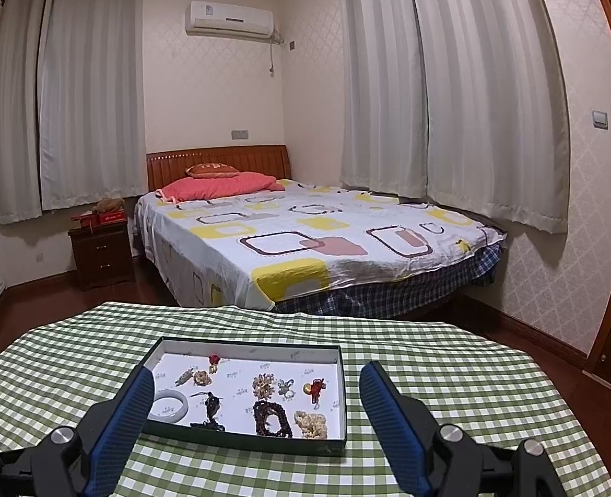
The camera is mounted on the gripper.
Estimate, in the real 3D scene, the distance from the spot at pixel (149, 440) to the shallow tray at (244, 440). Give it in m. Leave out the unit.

0.14

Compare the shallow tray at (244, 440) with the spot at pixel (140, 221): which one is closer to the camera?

shallow tray at (244, 440)

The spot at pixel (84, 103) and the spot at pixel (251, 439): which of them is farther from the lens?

spot at pixel (84, 103)

